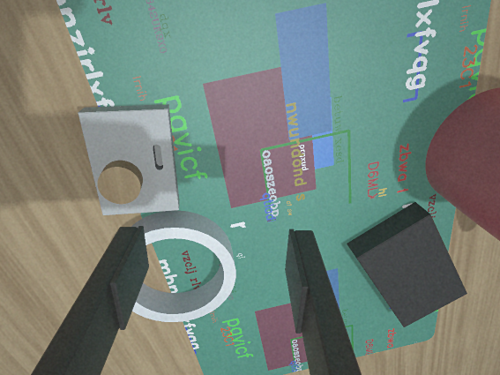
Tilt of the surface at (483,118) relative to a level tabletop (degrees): 87 deg
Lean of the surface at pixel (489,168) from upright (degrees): 1 deg
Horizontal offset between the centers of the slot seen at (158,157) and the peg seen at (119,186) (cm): 2.9cm
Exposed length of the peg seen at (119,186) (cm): 1.1cm
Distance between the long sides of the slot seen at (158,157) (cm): 0.5cm
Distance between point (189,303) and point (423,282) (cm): 20.9cm
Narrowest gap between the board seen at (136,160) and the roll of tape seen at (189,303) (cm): 0.7cm
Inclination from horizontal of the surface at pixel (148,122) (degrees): 0 deg
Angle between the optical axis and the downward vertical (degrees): 28 deg
